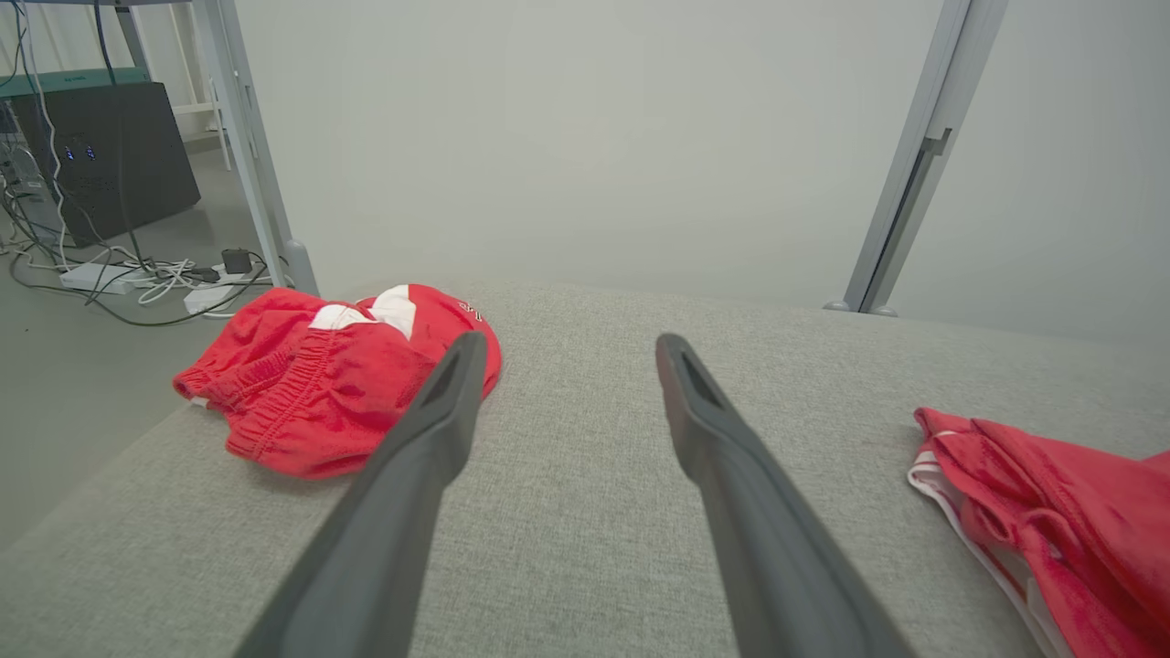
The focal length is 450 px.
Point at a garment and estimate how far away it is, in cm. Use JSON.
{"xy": [314, 366], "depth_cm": 22.7}
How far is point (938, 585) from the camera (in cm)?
18.3
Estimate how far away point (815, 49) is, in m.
0.550
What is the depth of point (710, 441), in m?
0.076
